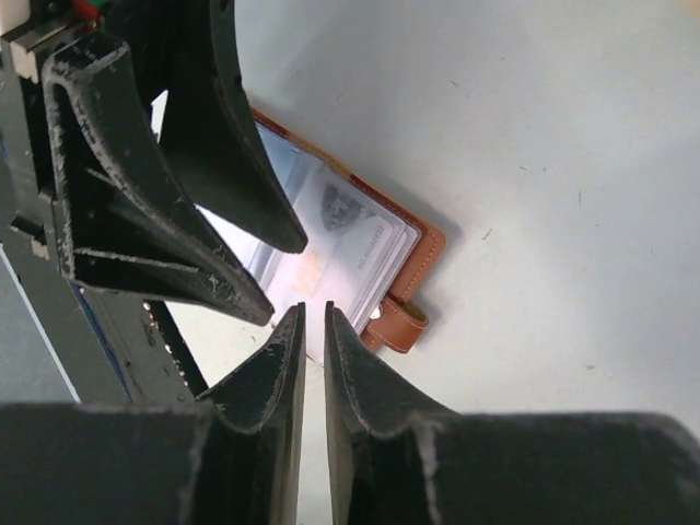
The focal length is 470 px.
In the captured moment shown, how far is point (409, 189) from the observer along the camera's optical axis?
0.234m

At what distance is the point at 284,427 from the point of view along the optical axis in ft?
0.209

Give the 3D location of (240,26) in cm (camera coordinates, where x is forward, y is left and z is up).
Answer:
(24.9, 5.9, 12.7)

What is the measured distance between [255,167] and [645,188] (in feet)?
0.521

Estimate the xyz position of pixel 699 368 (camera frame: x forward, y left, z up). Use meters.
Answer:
(0.204, -0.145, -0.044)

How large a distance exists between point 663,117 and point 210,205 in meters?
0.190

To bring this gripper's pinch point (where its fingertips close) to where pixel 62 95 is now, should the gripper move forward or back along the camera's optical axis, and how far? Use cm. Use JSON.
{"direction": "back", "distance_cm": 3.2}

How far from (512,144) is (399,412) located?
0.563 ft

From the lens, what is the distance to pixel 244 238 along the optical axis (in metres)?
0.266

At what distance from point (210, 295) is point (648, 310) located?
0.184 m

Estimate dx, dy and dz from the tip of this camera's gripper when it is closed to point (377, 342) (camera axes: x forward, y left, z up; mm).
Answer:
(102, -26, -26)

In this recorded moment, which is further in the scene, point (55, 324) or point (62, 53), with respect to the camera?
point (55, 324)

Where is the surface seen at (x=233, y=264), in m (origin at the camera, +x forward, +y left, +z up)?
(0.177, 0.045, -0.001)

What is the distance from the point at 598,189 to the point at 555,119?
3.5cm

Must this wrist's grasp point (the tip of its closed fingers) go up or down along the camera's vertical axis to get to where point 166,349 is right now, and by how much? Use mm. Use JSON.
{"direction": "down", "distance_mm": 44}

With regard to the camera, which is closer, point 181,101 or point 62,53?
point 62,53

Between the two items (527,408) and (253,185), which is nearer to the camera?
(253,185)

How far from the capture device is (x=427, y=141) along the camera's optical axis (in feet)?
0.741

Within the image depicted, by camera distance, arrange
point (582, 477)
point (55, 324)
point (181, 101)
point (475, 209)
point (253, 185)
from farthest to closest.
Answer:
point (55, 324) > point (475, 209) > point (253, 185) > point (181, 101) > point (582, 477)

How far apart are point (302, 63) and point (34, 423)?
239 mm

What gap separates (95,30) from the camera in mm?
124

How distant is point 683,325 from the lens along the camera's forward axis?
0.203 m

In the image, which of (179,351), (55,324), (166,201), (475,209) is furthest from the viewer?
(55,324)

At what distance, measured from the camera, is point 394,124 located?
9.05 inches

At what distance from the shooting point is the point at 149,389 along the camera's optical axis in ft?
1.108

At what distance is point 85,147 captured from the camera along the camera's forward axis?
5.41 inches

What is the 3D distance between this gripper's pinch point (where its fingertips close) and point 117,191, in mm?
84
